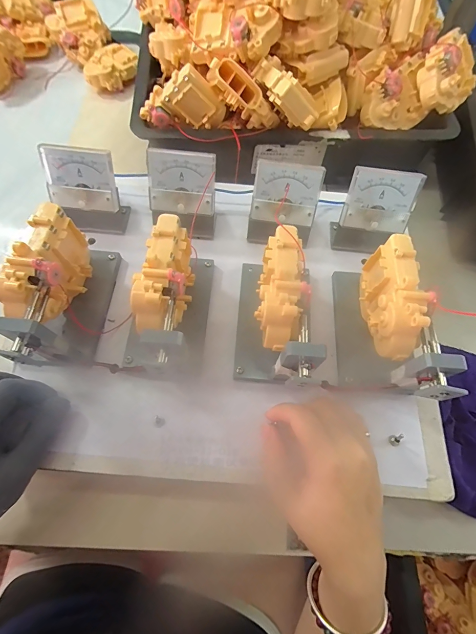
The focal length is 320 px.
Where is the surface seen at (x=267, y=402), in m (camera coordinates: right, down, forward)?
(0.026, 0.075, 0.278)

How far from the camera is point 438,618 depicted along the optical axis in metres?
0.498

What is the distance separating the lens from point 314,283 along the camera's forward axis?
1.078ft

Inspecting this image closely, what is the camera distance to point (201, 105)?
1.204ft

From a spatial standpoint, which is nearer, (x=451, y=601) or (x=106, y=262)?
(x=106, y=262)

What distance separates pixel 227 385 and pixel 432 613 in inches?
21.69

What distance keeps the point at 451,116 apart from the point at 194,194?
0.358 meters

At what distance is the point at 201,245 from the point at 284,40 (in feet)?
0.822

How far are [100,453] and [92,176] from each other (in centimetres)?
25.3

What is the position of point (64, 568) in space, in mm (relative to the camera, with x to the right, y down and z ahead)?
(-231, 336, 423)

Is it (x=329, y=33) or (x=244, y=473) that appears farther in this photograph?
(x=329, y=33)

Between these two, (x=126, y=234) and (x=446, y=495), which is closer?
(x=446, y=495)

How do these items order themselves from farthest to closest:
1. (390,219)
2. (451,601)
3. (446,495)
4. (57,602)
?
(451,601), (57,602), (390,219), (446,495)

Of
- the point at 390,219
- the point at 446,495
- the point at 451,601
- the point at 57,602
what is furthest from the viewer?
the point at 451,601

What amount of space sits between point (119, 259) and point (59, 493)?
235mm

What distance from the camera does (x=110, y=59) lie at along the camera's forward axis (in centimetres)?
51.7

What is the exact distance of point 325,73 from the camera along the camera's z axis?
1.240 feet

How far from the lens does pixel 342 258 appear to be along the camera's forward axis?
1.144ft

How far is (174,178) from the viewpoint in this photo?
1.008 feet

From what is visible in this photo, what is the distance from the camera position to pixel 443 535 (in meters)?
0.307

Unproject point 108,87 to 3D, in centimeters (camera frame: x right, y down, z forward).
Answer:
(-21.2, -37.6, 52.1)

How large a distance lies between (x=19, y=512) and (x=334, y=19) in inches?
23.46

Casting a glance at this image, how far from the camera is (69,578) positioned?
417mm
